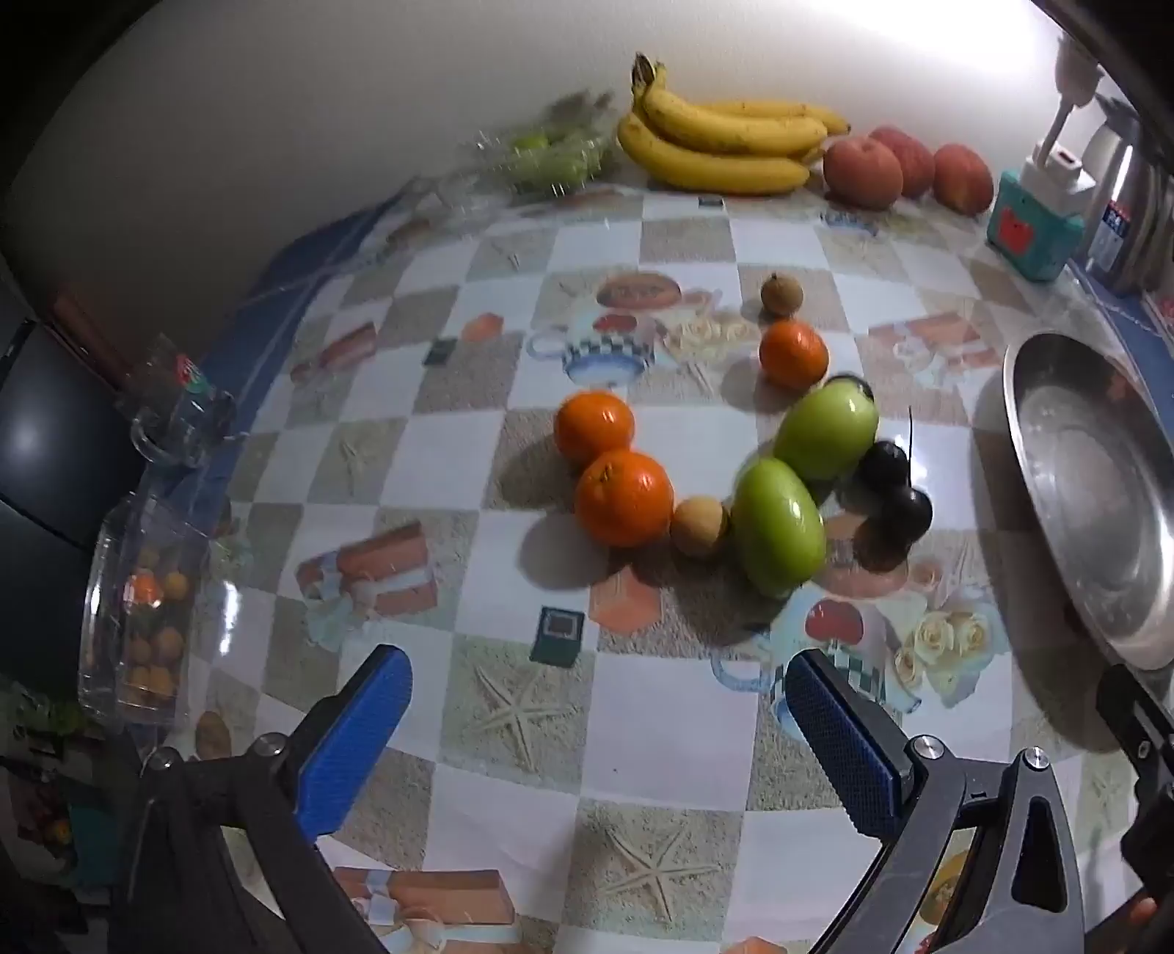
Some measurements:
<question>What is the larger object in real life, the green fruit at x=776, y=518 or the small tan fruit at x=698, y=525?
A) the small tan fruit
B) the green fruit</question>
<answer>B)</answer>
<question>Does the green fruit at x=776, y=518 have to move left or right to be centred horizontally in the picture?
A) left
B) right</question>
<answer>A)</answer>
